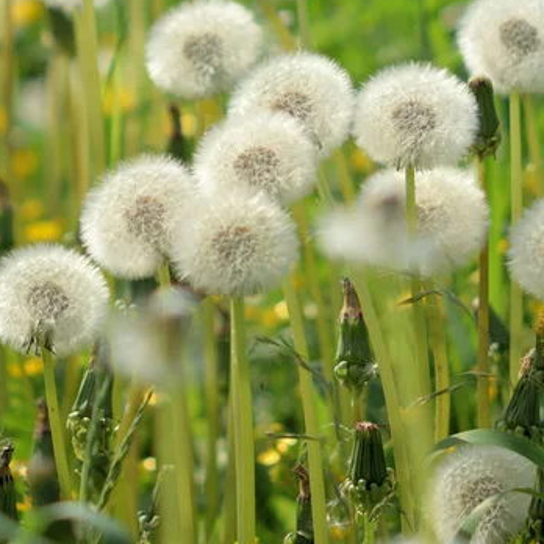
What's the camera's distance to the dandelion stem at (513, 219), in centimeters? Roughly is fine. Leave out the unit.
76

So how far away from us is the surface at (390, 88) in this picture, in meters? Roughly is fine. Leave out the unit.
0.72

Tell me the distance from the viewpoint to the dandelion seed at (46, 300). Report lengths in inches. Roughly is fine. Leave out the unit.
28

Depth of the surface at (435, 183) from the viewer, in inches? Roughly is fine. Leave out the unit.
29

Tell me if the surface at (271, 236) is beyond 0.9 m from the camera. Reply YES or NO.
NO

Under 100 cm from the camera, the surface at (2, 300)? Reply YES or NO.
YES

